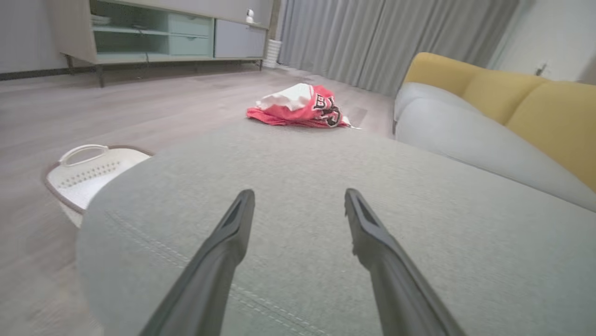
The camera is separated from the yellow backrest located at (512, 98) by 141 centimeters.
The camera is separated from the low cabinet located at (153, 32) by 156 centimeters.
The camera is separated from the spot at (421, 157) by 43 centimeters.
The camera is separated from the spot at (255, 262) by 20 centimeters.
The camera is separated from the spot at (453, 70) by 235 centimeters.
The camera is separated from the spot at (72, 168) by 57 centimeters.
